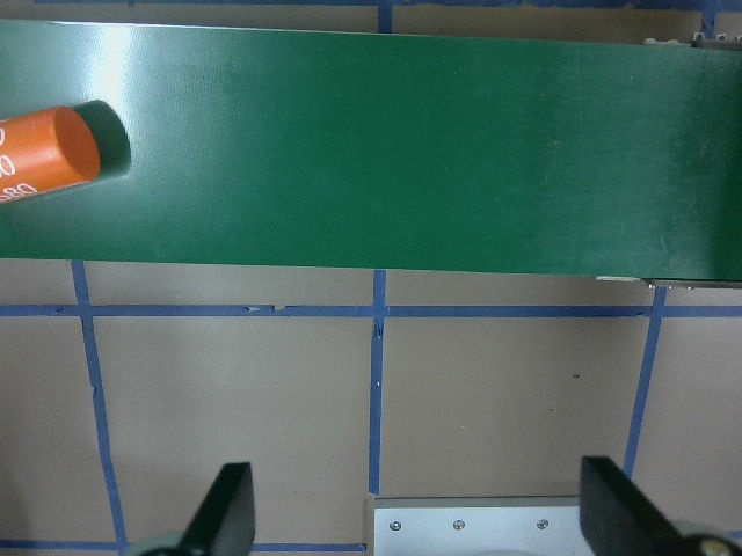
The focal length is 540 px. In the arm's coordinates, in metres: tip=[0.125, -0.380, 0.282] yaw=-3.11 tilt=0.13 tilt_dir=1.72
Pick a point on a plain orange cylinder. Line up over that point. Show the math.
Plain orange cylinder: at (50, 153)
Going straight down, the gripper lands at: (382, 265)
Error right in the picture ≈ -0.195 m
Error up in the picture ≈ 0.095 m
Picture right, in the arm's axes = (cos(yaw), sin(yaw)) = (cos(-3.11), sin(-3.11)) = (-1.000, -0.032)
Picture up, in the arm's axes = (-sin(yaw), cos(yaw)) = (0.032, -1.000)
Move = error right × picture right + error up × picture up = -0.195 × (-1.000, -0.032) + 0.095 × (0.032, -1.000) = (0.198, -0.089) m
Target = tip + move = (0.125, -0.380) + (0.198, -0.089) = (0.323, -0.469) m
Distance to move = √(0.198² + (-0.089)²) = 0.217 m
Lined up before the move (within 0.02 m)? 0.217 ≥ 0.02, so no
